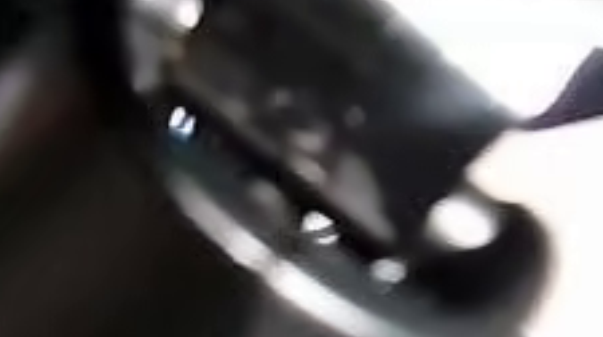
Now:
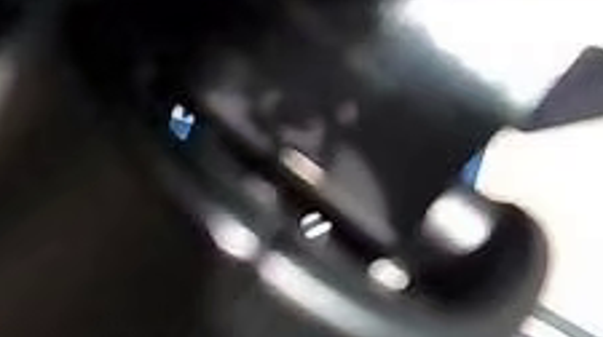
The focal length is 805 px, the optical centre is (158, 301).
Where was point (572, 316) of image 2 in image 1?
hidden
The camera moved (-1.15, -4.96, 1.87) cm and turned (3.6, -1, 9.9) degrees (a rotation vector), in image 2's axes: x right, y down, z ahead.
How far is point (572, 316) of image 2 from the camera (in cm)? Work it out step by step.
Same point in image 1: hidden, so can't triangulate
Depth ~ 83.3 cm
